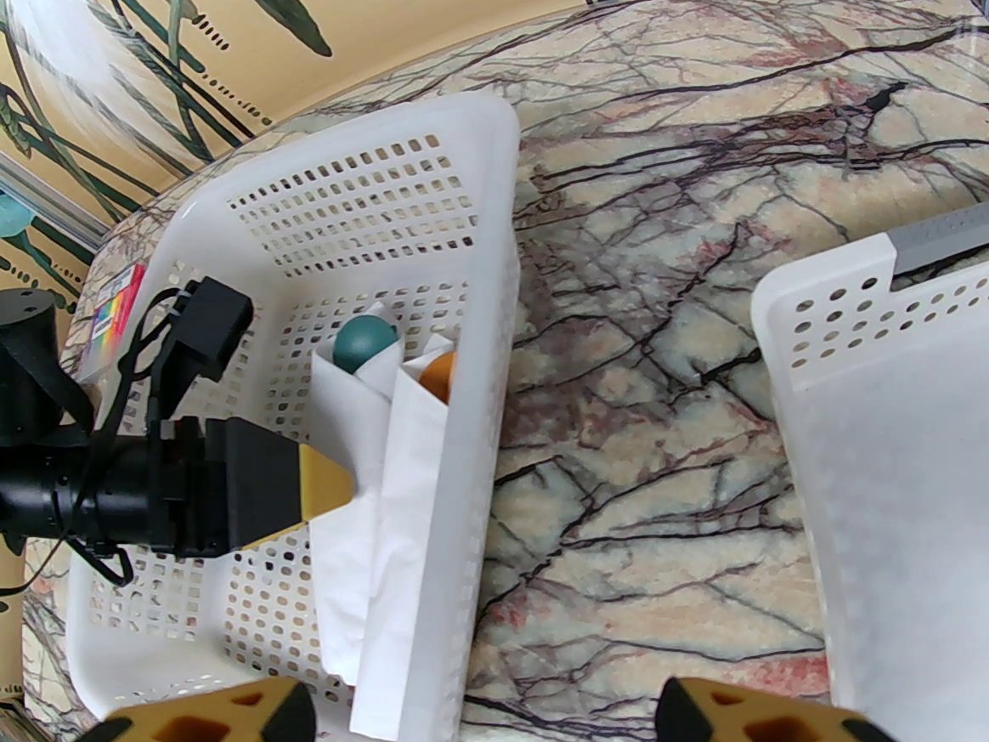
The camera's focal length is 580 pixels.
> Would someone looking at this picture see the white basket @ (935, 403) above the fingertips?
yes
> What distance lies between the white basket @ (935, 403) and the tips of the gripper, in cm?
23.5
